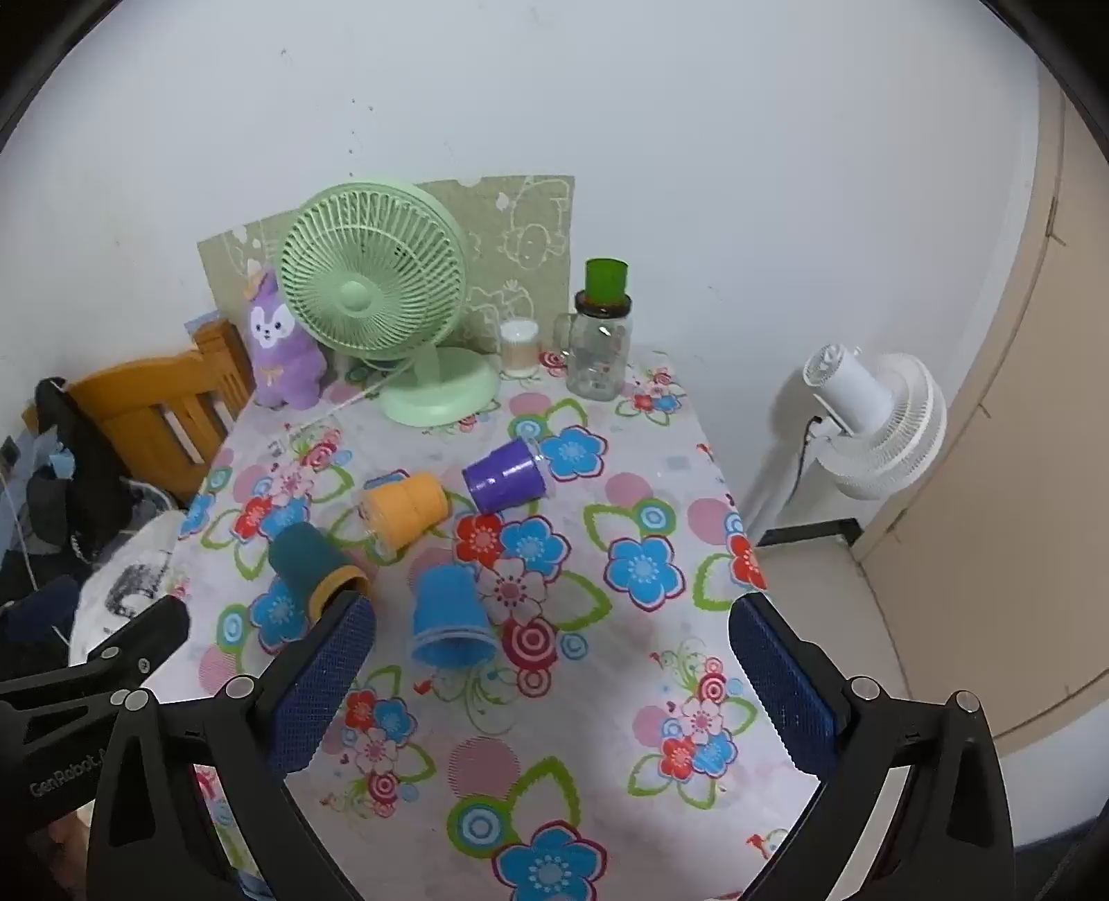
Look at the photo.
If the photo is rotated 90 degrees clockwise, which ends up farther left: the purple plush toy or the blue cup at [459, 614]? Answer in JSON. Answer: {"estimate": "the blue cup"}
Would the purple plush toy need a longer hook than the blue cup at [459, 614] to pull it in to the camera? Answer in JSON. Answer: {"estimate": "yes"}
Starting at the blue cup at [459, 614] in the picture, which direction, right or left, leads horizontally to the purple plush toy? Answer in JSON. Answer: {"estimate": "left"}
If this image were displayed normally, would the green fan show up on the left or right half? Answer in JSON. Answer: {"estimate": "left"}
After the wrist spins the camera 360 degrees about its viewing axis, where does the green fan appear, left or right? Answer in JSON. Answer: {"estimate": "left"}
Suppose a sound pulse were emitted from the camera. Which would it hit sooner, the purple plush toy or the blue cup at [459, 614]? Answer in JSON. Answer: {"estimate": "the blue cup"}
